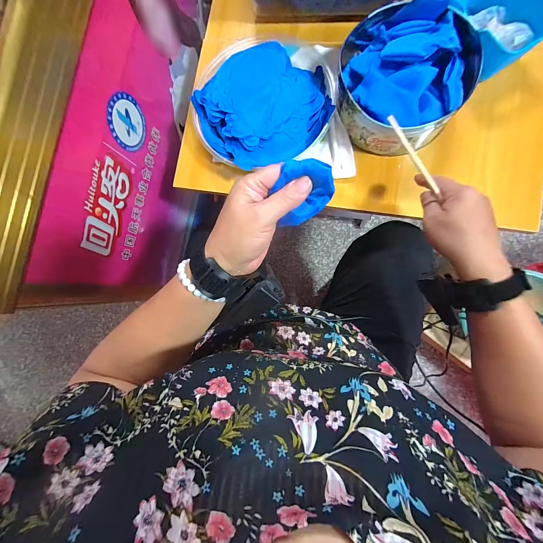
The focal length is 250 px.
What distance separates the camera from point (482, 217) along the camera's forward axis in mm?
289

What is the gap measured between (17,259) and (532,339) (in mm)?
582

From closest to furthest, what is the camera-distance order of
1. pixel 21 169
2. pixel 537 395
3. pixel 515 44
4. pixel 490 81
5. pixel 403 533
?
pixel 403 533 → pixel 537 395 → pixel 21 169 → pixel 515 44 → pixel 490 81

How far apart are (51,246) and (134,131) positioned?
0.252 meters

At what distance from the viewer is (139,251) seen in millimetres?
543

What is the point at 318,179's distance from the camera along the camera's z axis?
229 mm

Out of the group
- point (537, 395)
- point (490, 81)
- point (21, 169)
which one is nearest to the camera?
point (537, 395)

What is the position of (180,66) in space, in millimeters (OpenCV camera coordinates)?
(-196, -444, 545)

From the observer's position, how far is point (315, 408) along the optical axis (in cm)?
20.3

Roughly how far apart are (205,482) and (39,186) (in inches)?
15.05

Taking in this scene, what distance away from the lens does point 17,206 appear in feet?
0.978

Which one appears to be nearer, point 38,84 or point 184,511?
point 184,511

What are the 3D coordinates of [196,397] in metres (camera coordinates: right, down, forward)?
(-0.059, 0.098, 0.197)

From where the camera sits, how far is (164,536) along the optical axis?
0.132m

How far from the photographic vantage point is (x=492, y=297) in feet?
0.870

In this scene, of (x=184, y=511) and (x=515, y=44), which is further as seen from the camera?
(x=515, y=44)

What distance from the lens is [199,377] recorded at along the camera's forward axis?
0.214 m

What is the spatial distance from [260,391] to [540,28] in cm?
60.8

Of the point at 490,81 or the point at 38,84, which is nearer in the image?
the point at 38,84

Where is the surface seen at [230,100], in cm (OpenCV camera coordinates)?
(-6.5, -27.3, 40.3)

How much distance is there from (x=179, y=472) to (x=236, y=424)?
0.142 feet

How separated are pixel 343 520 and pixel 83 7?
59.3cm

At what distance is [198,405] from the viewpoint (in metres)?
0.191
